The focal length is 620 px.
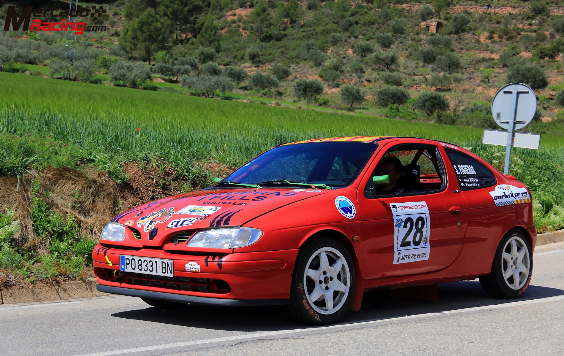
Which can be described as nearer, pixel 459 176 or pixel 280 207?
pixel 280 207

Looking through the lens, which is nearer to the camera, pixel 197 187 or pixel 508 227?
pixel 508 227

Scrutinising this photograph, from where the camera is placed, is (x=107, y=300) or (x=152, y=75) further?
(x=152, y=75)

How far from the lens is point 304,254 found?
4742 mm

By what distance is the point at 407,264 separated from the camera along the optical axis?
554 centimetres

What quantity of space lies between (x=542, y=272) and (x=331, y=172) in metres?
4.63

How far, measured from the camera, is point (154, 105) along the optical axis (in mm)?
24000

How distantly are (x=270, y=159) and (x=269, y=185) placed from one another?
685 mm

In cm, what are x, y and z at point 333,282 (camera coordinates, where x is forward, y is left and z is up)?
(496, -41, -84)

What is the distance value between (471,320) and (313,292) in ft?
5.23

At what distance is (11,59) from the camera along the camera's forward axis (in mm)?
60156

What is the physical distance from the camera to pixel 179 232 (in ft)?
15.5

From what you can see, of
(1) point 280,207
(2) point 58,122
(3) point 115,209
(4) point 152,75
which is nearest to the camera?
(1) point 280,207

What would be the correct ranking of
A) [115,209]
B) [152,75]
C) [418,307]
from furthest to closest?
[152,75], [115,209], [418,307]

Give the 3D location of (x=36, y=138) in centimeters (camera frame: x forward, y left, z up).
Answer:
(888, 351, 57)

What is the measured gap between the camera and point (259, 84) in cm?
7312

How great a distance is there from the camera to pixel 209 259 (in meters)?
4.51

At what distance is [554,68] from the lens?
7794 cm

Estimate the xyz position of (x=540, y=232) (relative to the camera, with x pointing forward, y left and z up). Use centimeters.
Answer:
(1255, -522, -109)

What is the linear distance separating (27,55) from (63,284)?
6799 centimetres

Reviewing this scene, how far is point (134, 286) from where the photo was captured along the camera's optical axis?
4.94m

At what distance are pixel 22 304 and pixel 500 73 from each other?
79.1 metres

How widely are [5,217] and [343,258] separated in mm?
4222
